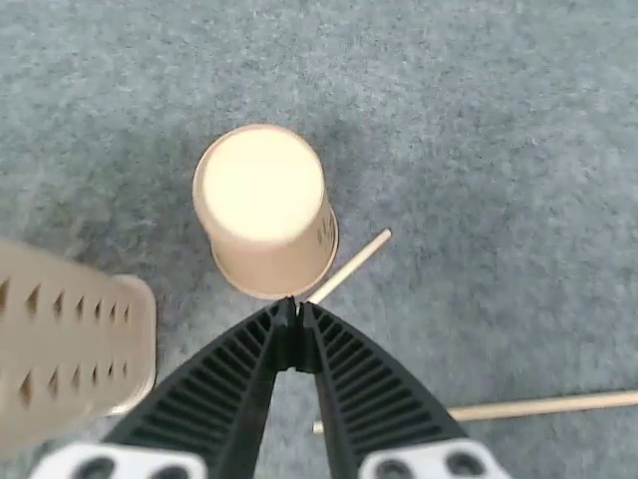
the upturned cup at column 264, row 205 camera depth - 184 mm
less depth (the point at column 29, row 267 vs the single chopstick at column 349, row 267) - The point at column 29, row 267
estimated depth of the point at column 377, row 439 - 84 mm
